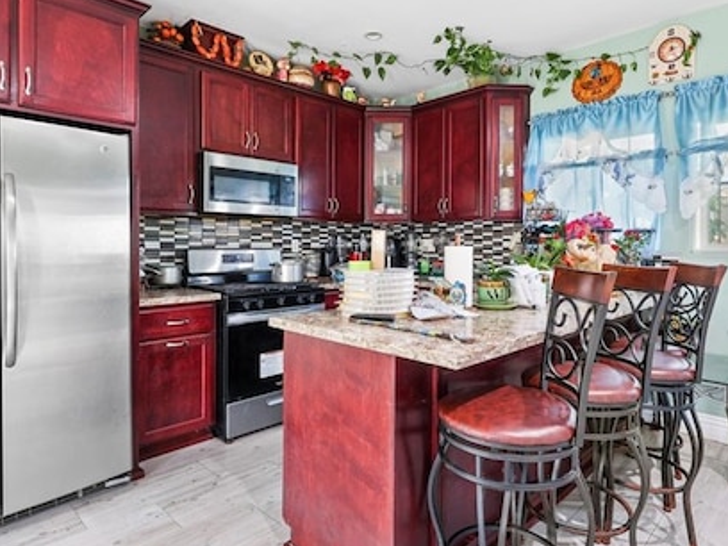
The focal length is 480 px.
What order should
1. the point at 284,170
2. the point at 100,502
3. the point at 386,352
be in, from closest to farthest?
the point at 386,352 < the point at 100,502 < the point at 284,170

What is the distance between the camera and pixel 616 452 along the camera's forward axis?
2667 millimetres

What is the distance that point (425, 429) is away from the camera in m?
1.56

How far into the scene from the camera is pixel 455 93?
3923mm

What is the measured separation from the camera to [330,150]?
4036mm

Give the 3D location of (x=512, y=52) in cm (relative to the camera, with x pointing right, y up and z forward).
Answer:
(116, 171, 356)

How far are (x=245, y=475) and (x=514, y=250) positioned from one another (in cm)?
255

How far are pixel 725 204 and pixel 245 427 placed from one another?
10.8ft

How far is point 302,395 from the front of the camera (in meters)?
1.81

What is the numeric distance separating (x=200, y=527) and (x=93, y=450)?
26.2 inches

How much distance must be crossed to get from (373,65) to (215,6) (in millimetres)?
1400

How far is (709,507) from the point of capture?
2.18 m

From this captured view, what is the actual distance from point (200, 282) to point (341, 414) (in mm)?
2253

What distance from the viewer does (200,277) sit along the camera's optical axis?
143 inches

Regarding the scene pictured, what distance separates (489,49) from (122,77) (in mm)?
2461

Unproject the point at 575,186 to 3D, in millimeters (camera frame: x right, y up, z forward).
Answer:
(1544, 633, 3365)

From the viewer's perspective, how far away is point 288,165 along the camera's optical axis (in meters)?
3.73

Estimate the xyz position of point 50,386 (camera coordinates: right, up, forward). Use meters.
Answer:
(-1.37, -0.49, 2.26)

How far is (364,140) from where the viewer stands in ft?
14.1

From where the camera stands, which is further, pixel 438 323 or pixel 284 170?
pixel 284 170

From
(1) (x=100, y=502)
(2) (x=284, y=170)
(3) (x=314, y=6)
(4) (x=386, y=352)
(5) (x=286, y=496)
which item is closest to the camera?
(4) (x=386, y=352)

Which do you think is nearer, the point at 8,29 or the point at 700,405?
the point at 8,29

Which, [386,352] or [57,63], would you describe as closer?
[386,352]
